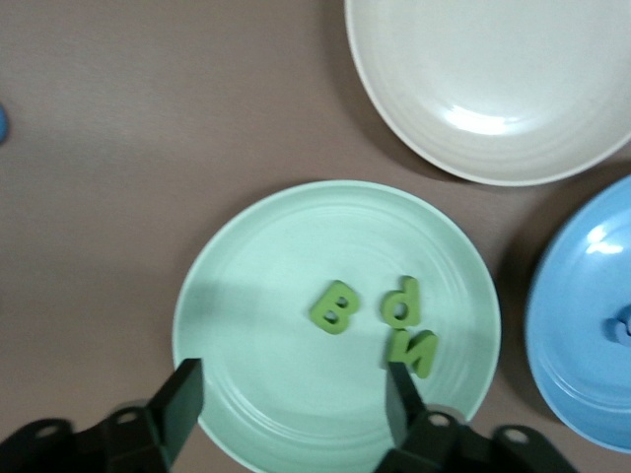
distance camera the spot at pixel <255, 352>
About 247 millimeters.
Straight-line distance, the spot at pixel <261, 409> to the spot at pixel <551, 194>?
The distance is about 237 millimeters.
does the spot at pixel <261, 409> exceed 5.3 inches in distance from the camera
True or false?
true
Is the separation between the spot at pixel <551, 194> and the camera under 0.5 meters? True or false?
true
